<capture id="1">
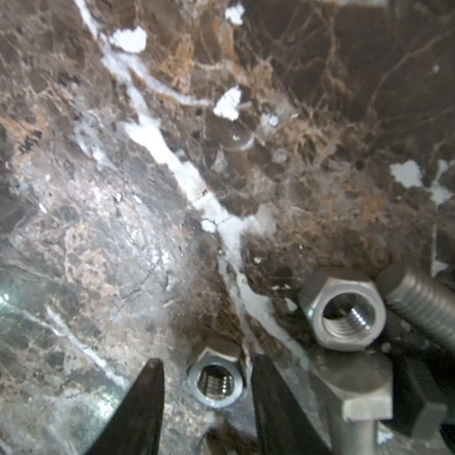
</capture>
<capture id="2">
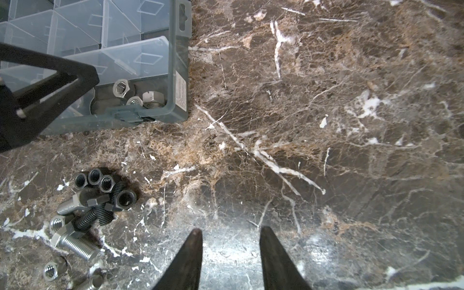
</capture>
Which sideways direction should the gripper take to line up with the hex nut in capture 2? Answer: Left
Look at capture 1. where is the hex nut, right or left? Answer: Right
